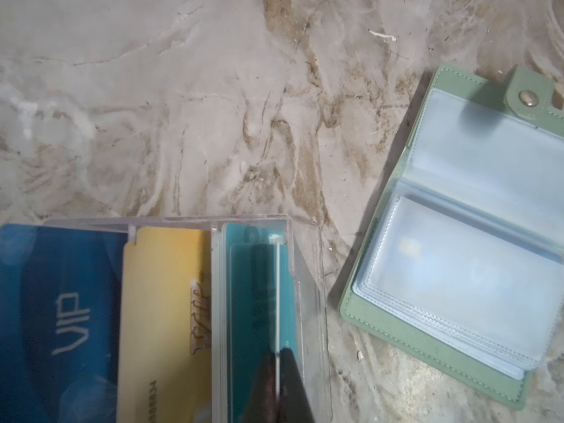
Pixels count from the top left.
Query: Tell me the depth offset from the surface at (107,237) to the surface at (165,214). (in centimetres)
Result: 5.3
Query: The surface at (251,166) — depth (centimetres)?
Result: 16.8
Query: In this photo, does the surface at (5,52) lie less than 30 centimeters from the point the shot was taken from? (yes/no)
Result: yes
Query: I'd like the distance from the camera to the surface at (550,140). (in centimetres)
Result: 15.7
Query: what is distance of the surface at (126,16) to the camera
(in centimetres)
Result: 19.0
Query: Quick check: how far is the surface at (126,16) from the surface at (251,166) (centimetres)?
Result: 14.3
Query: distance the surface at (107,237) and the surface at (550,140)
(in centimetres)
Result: 24.3
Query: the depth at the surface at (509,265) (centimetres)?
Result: 14.1
